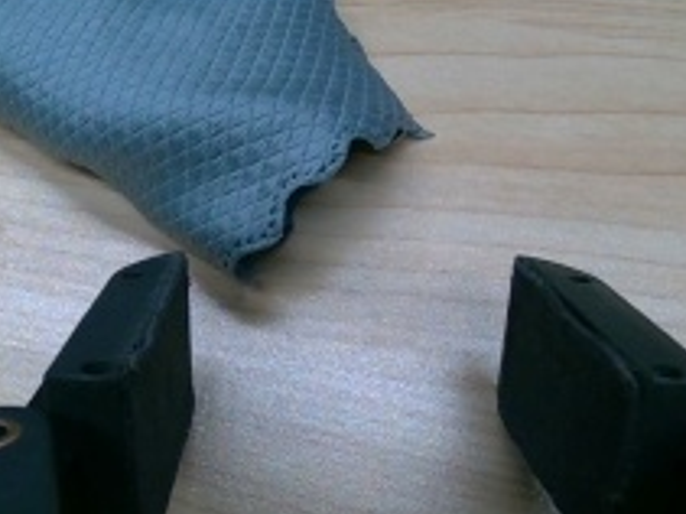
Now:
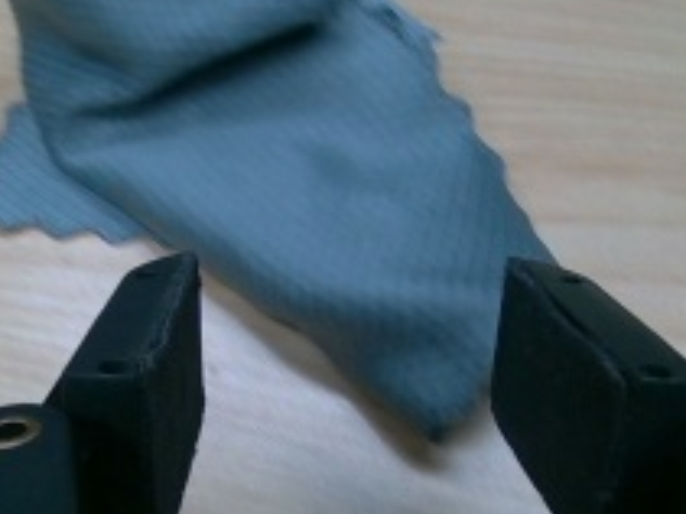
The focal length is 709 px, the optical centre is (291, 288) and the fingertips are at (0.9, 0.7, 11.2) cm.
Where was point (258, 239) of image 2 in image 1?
[38, 66]
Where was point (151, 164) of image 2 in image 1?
out of view
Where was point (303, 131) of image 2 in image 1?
out of view
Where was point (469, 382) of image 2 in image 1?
[274, 203]
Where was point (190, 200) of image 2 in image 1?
out of view
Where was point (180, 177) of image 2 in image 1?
out of view
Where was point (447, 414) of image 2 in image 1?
[250, 243]
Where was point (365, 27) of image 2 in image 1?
out of view
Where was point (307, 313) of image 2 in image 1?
[96, 149]
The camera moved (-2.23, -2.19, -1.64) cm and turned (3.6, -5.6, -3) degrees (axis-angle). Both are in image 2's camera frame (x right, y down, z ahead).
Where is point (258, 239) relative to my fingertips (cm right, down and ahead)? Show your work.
Same point in image 1: (38, 66)
Lens distortion: small
Corrected for the turn = (38, 66) rotated by (-3.6, 5.6, 3) degrees = (128, 109)
Shift in x = 128 - 258 = -130 px
Pixels from centre = 128 - 291 = -163 px
Depth = (focal length * move right - pixels from centre * move ahead) / shift = (709 * (-2.23) - (-163) * (-1.64)) / (-130) = (-1581.07 - 267.32) / (-130) = -1848.39 / (-130) = 14.2 cm
Right of the camera = (x - centre x) * depth / focal length = (258 - 291) * 14.2 / 709 = -0.7 cm
Down from the camera = (y - centre y) * depth / focal length = (239 - 288) * 14.2 / 709 = -1.0 cm
Offset = (right, down, depth) - fingertips = (-0.7, -1.0, 14.2) - (0.9, 0.7, 11.2) = (-1.6, -1.7, 3.0) cm
Would the fingertips close on that exact spot? no
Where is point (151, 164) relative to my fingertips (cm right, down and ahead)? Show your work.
Same point in image 1: out of view, so can't triangulate
Estimated depth: about 16.0 cm
Right of the camera = (x - centre x) * depth / focal length = (151 - 291) * 16.0 / 709 = -3.2 cm
Down from the camera = (y - centre y) * depth / focal length = (164 - 288) * 16.0 / 709 = -2.8 cm
Offset = (right, down, depth) - fingertips = (-3.2, -2.8, 16.0) - (0.9, 0.7, 11.2) = (-4.1, -3.5, 4.8) cm
Would the fingertips close on that exact spot? no
